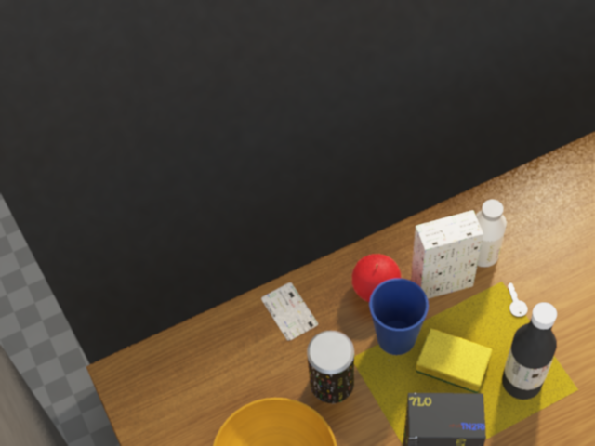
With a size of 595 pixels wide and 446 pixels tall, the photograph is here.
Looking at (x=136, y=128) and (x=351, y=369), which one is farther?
(x=136, y=128)

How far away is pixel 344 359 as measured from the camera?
61.36 inches

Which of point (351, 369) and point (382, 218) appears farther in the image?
point (382, 218)

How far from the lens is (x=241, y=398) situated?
1.666 metres

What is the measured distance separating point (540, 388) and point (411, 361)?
19.3cm

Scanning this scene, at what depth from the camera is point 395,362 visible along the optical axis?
168.3 centimetres

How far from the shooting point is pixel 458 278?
1.702 metres

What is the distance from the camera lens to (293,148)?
202.0 cm

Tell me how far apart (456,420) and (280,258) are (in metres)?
0.939

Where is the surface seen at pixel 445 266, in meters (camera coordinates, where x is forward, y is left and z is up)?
(1.654, -0.219, -0.064)

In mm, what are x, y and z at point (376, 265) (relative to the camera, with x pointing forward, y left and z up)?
(1677, -119, -63)

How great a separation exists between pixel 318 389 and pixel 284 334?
129 millimetres

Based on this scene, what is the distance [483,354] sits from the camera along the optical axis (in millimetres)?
1650

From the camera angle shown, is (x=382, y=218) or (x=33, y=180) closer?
(x=33, y=180)

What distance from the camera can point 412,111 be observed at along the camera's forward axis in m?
2.112

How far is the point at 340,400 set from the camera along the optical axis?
5.395 ft

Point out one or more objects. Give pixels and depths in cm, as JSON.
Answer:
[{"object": "key", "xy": [517, 304], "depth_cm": 171.8}, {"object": "sponge", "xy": [454, 360], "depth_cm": 164.7}]

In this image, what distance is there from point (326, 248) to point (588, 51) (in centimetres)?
67.2
